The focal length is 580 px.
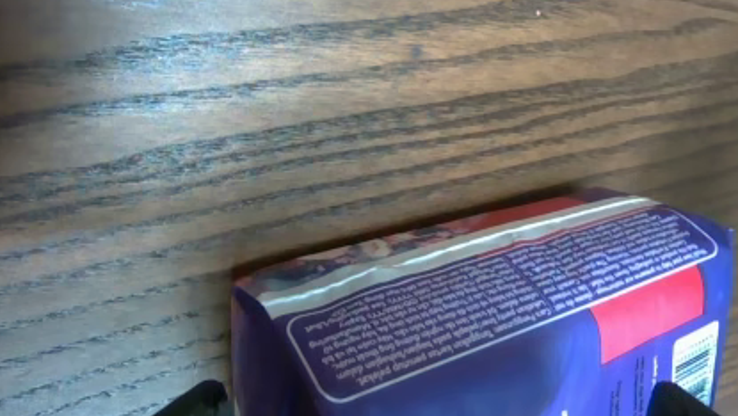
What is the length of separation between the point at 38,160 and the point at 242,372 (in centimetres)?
5.7

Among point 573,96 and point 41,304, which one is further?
point 573,96

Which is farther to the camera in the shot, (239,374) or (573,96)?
(573,96)

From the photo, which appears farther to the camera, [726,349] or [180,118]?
[726,349]

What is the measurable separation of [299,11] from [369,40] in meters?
0.017

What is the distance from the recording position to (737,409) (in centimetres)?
27.5

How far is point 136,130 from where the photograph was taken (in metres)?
0.118

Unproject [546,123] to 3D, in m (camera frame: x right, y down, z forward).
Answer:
(0.052, -0.025, 0.165)

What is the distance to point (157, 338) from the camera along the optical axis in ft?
0.430

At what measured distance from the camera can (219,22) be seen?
0.119m

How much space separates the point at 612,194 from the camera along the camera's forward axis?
0.161 m

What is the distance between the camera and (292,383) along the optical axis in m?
0.106

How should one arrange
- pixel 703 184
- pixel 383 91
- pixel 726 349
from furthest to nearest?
pixel 726 349, pixel 703 184, pixel 383 91

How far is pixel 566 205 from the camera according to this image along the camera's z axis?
0.157m

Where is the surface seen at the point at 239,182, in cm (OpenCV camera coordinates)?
(-2.8, -0.6, 13.0)

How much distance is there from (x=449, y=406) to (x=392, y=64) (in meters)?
0.079

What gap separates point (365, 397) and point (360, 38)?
79 mm

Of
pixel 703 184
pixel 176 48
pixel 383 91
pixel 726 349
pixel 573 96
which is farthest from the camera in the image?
pixel 726 349

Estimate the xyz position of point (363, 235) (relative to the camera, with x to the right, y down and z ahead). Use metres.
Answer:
(-0.001, 0.007, 0.148)

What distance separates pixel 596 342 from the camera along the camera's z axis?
118 millimetres

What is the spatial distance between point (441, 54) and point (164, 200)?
0.073m

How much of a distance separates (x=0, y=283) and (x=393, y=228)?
8.4 cm

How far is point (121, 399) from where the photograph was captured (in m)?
0.131
